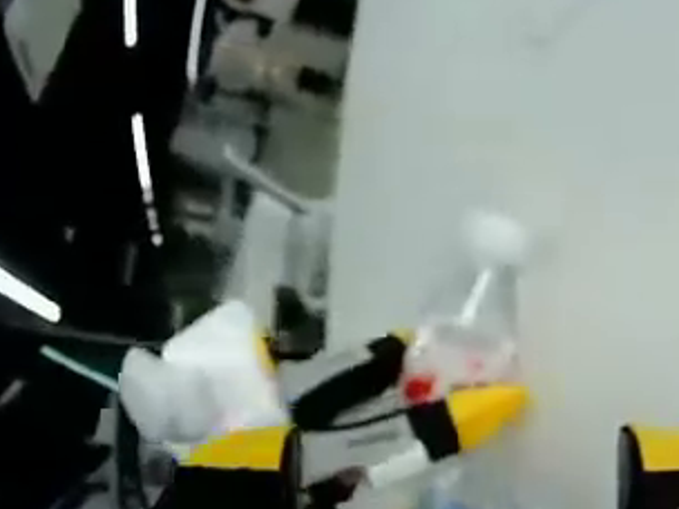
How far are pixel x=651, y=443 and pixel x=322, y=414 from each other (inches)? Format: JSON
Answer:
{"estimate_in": 8.6}
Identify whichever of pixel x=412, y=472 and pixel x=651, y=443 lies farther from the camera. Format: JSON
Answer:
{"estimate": "pixel x=412, y=472"}
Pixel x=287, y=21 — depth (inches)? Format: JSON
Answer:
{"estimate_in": 122.2}
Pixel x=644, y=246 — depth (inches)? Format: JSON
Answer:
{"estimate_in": 6.8}
